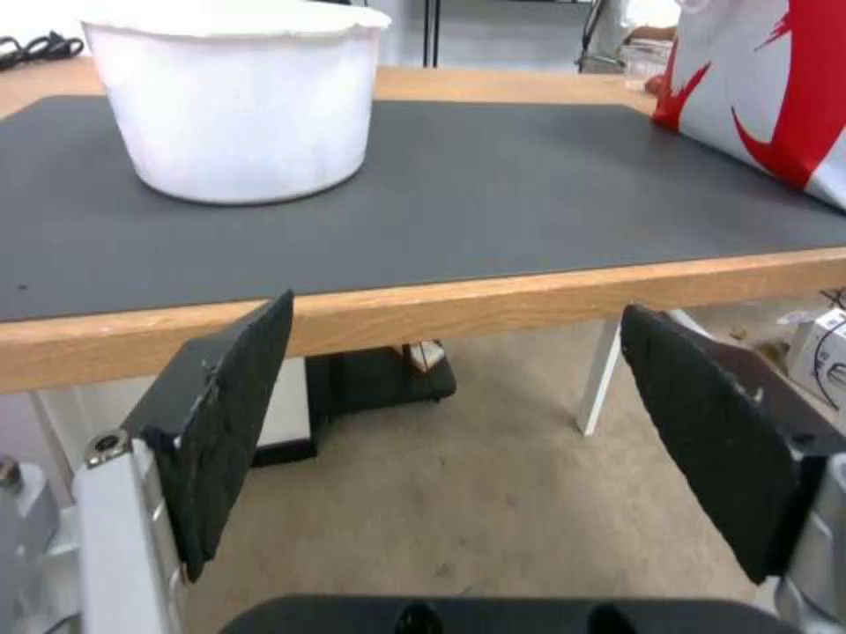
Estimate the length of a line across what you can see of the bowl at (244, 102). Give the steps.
True size ≈ 18.1 cm
Edge pixels: (109, 102), (371, 102)
Size in the image = 371 - 109 = 262 px
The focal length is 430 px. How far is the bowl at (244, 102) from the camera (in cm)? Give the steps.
Depth = focal length · true size / size in the image = 430 · 18.1 / 262 = 29.7 cm
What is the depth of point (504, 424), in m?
1.291
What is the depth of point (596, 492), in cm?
112.3
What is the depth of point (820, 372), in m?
1.432
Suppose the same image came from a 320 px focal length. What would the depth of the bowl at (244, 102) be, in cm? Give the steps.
Depth = focal length · true size / size in the image = 320 · 18.1 / 262 = 22.1 cm
